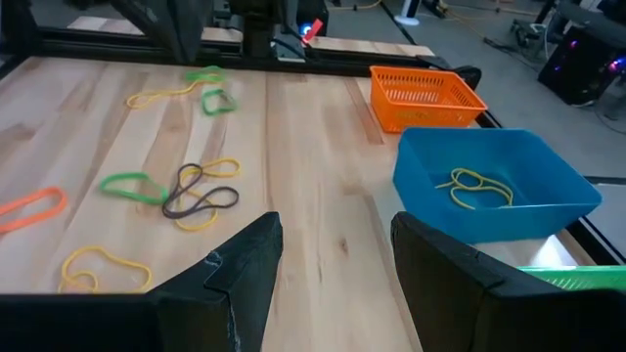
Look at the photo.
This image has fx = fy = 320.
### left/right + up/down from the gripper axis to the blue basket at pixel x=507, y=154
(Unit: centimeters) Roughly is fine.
The alignment correction needed for the blue basket at pixel x=507, y=154 in the gripper's own frame is 25cm to the right and 7cm down.

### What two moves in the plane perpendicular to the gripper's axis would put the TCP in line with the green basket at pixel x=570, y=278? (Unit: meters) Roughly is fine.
Move the gripper 0.21m to the right and 0.12m down.

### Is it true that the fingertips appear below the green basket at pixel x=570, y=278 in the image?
No.

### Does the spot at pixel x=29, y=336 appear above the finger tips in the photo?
No.

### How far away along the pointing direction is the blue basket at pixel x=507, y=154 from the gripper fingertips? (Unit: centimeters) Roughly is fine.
30cm forward.

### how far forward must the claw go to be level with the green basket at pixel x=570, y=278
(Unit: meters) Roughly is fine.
0.12m more.

